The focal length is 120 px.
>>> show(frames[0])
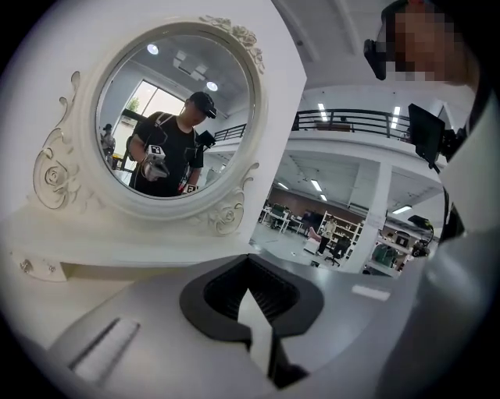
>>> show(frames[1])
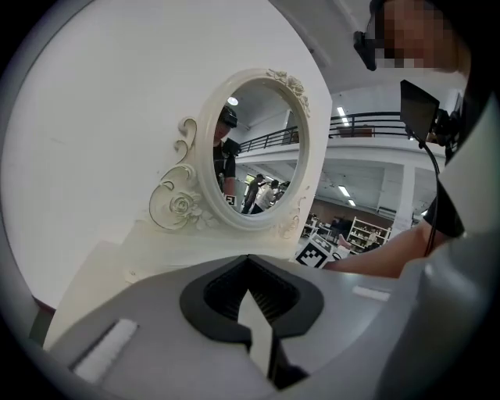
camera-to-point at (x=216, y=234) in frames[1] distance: 382 mm
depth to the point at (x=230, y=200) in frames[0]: 417 mm
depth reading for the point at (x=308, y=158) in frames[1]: 548 mm
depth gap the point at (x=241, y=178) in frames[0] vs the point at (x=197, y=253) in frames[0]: 117 mm
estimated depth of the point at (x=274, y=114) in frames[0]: 451 mm
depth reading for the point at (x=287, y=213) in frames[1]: 547 mm
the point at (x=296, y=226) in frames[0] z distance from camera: 5105 mm
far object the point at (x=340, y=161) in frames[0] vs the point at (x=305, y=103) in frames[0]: the point at (x=305, y=103) in frames[0]
